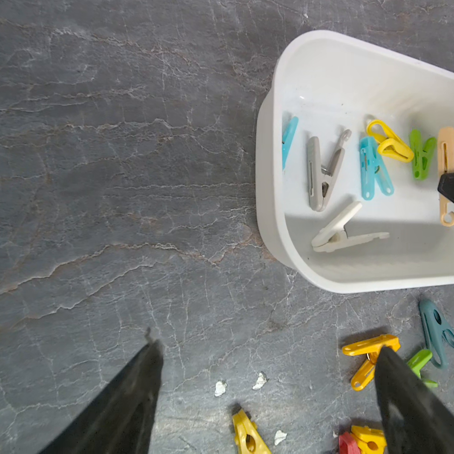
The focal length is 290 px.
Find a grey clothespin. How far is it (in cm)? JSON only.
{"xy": [322, 176], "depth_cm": 23.7}
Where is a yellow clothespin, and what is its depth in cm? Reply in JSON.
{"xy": [393, 147], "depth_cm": 26.7}
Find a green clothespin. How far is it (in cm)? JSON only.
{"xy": [424, 151], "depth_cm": 30.5}
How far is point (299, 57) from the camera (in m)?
0.197
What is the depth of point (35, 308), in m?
0.163
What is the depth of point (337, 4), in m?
0.292
